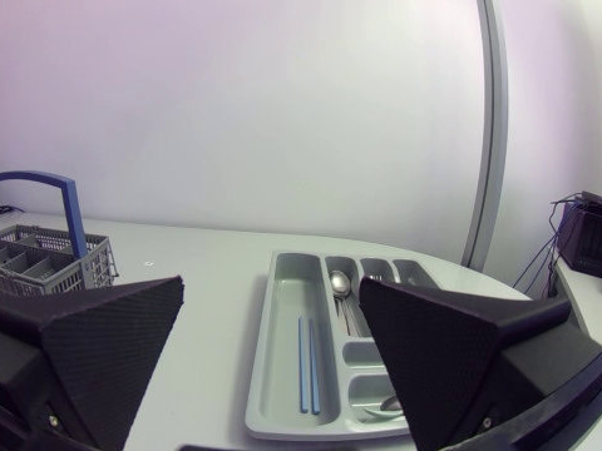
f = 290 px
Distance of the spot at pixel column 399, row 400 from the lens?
8 cm
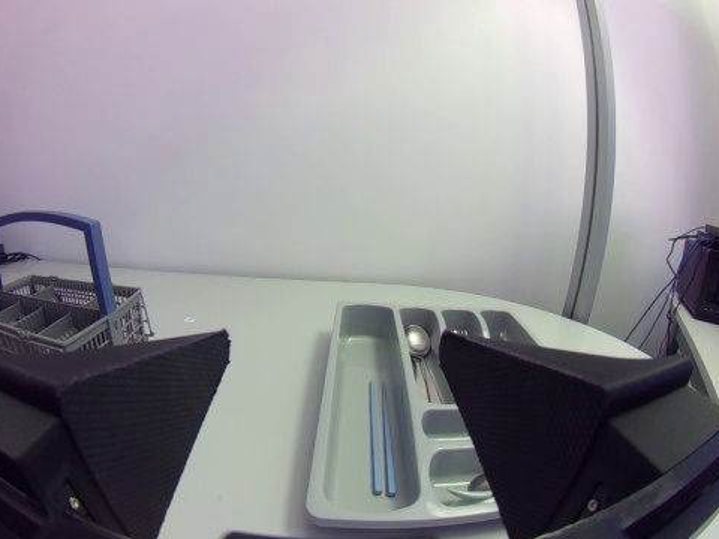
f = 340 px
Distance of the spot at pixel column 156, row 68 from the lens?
63 cm
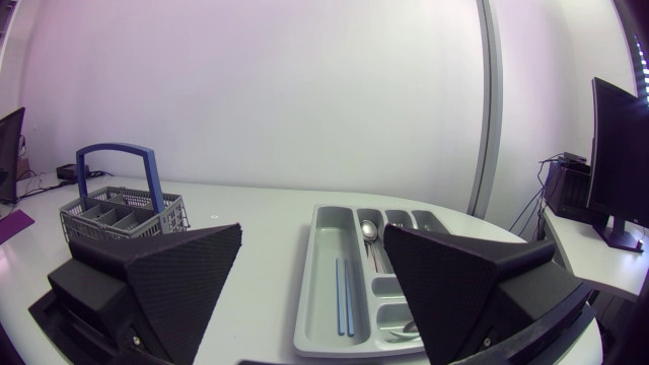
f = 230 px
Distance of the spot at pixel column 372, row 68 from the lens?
73 cm
